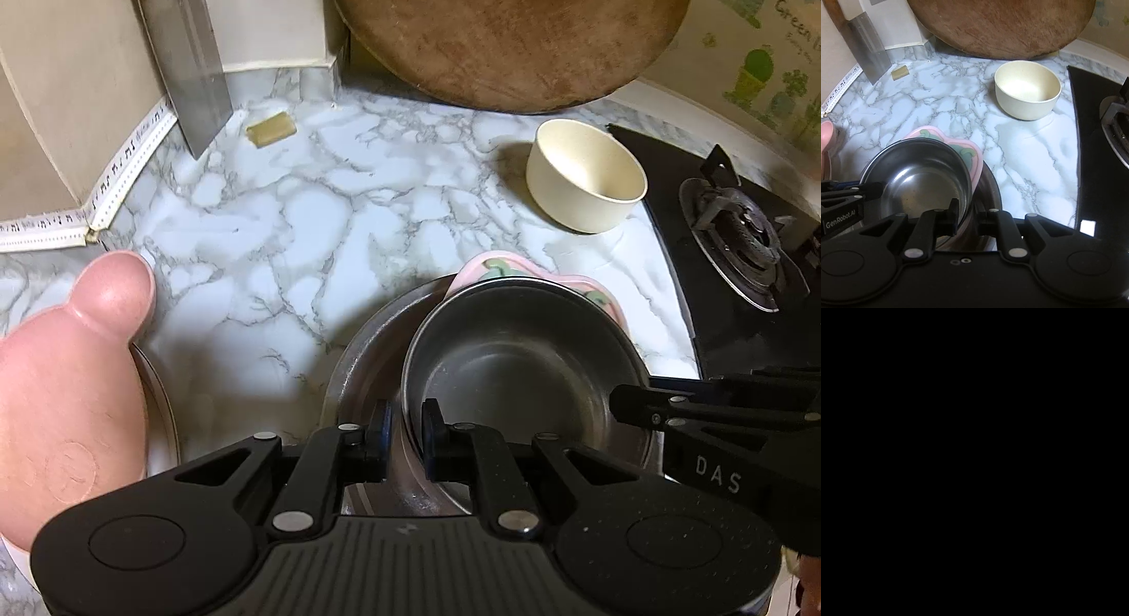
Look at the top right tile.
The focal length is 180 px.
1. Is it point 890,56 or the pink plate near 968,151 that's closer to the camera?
The pink plate near 968,151
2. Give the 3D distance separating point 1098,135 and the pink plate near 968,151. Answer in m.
About 0.258 m
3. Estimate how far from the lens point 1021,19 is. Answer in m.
About 0.285 m
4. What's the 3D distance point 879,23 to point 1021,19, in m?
About 0.362 m
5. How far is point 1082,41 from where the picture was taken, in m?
About 0.368 m
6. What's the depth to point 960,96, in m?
About 0.341 m
